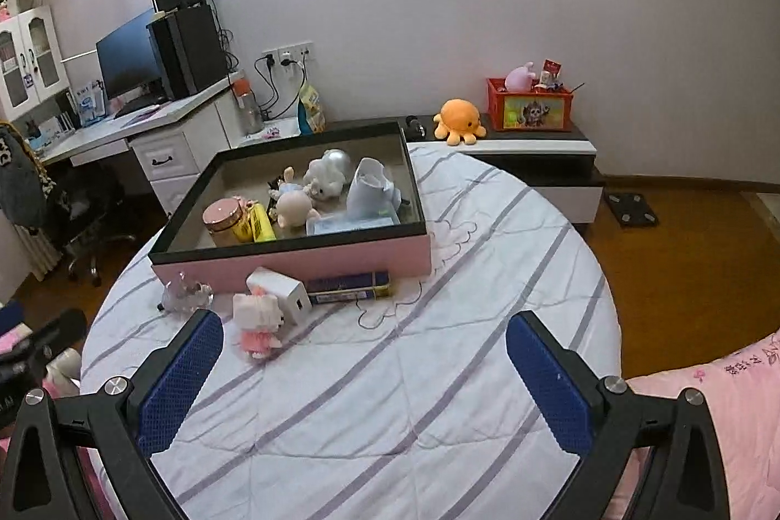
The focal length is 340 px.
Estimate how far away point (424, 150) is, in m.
0.499
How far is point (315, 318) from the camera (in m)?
0.286
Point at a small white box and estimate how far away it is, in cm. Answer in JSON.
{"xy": [283, 290], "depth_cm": 27.0}
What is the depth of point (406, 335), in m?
0.256
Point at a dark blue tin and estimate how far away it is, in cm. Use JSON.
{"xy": [350, 285], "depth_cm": 29.5}
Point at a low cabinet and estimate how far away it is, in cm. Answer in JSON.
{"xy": [534, 149], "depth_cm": 107.6}
